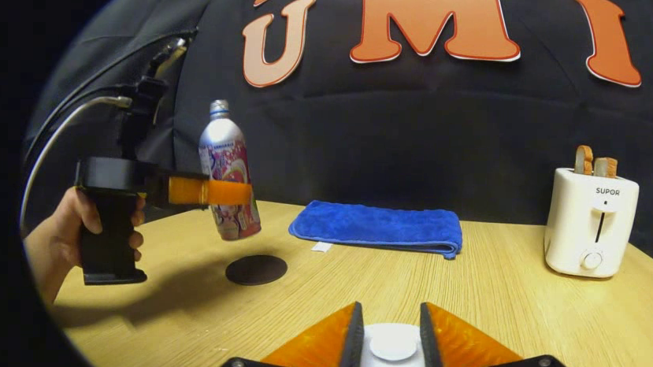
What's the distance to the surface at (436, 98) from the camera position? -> Somewhere near 43.3 centimeters.
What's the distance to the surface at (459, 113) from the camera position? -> Somewhere near 41.8 centimeters.
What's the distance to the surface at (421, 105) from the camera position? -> Somewhere near 45.4 centimeters.
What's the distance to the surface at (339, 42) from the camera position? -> Somewhere near 50.5 centimeters.
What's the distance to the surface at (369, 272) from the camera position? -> Somewhere near 32.1 centimeters.
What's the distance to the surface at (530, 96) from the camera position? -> Somewhere near 32.6 centimeters.
